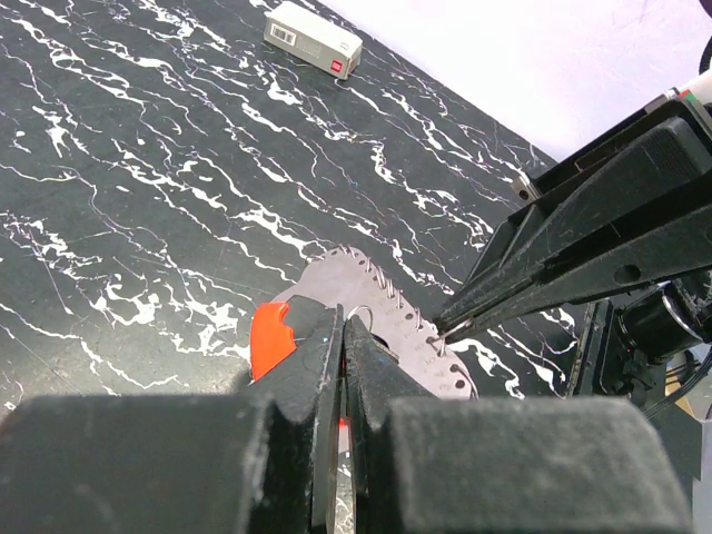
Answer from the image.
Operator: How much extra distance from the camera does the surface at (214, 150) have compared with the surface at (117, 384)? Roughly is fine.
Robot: 14 cm
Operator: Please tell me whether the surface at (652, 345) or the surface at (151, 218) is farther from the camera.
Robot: The surface at (652, 345)
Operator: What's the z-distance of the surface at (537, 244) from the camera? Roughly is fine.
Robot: 18 cm
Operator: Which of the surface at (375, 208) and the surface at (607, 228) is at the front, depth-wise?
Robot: The surface at (607, 228)
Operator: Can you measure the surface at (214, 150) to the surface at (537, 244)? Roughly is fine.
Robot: 33 cm
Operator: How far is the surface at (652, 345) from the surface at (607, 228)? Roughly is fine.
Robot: 31 cm
